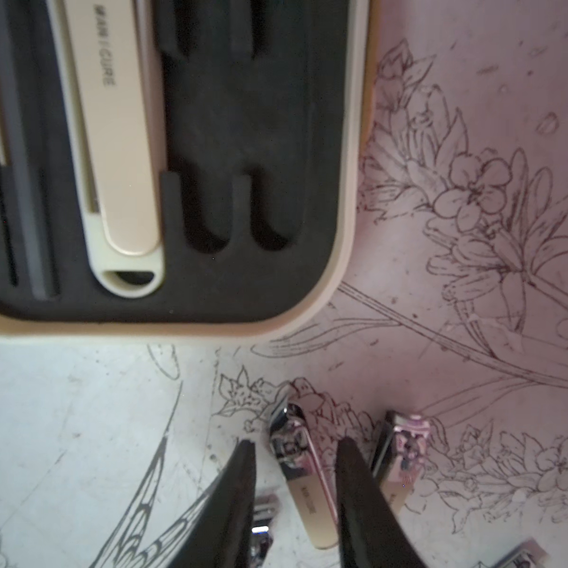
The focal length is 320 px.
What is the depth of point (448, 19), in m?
0.084
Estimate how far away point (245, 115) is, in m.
0.078
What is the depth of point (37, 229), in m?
0.072
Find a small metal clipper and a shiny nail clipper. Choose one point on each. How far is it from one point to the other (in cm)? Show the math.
Small metal clipper: pixel (399, 458), depth ≈ 10.3 cm
Shiny nail clipper: pixel (292, 444), depth ≈ 10.0 cm
Offset across the image ≈ 3.5 cm
Depth offset = 10.3 − 10.0 = 0.3 cm
Straight-line distance = √(offset across the image² + depth offset²) = √(3.5² + 0.3²) = 3.5 cm
